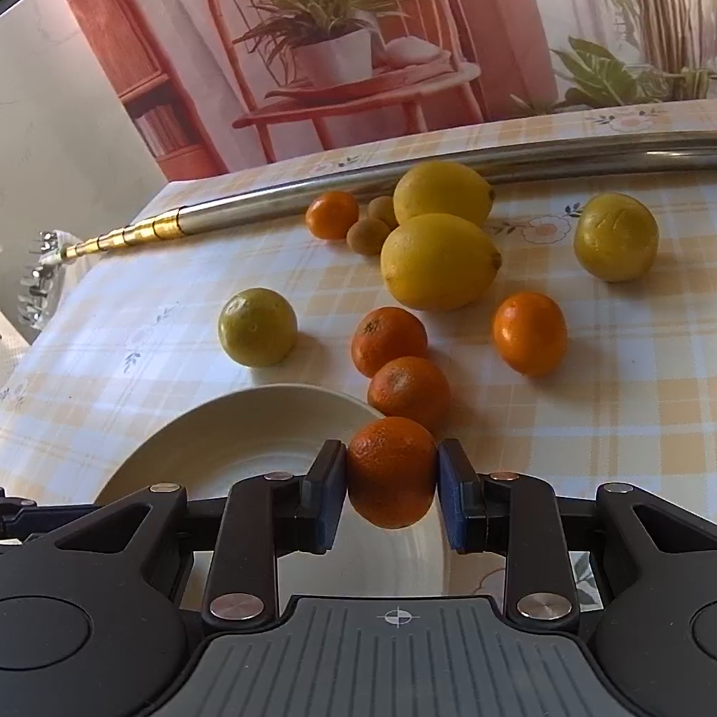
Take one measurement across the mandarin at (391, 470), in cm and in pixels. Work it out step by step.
Actual span ≈ 2.9 cm
Opposite edges: (390, 529), (393, 417)
Span in pixels = √((393 − 390)² + (529 − 417)²) = 112 px
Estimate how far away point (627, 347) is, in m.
0.238
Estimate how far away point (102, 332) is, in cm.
42.9
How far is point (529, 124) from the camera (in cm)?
44.2
